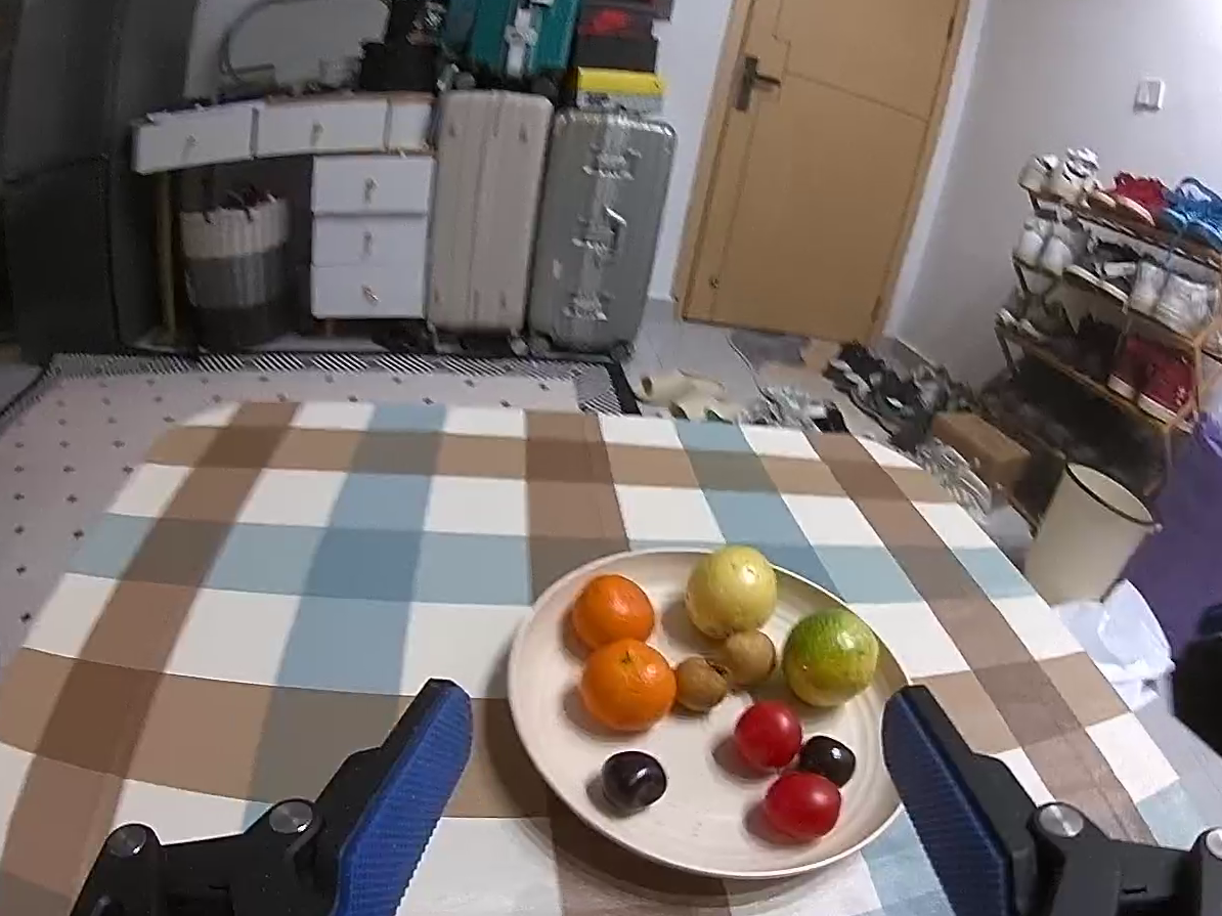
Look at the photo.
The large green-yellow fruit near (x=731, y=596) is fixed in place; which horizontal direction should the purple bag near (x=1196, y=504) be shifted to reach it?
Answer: Left
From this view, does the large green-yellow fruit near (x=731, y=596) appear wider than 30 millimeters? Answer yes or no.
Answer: Yes
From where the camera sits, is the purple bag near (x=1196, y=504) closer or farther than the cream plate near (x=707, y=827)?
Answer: Farther
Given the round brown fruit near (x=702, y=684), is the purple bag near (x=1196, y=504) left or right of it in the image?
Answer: Right
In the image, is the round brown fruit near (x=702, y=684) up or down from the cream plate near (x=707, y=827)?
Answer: Up
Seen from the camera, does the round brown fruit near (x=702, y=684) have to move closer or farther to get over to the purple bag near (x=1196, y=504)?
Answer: Farther
